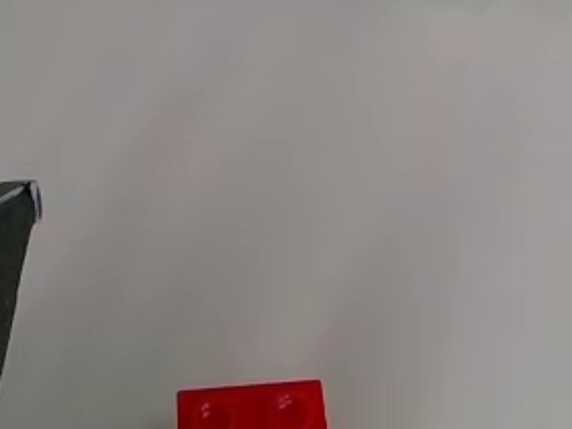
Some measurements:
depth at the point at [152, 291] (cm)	21.6
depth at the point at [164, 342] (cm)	20.8
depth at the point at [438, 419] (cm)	20.1
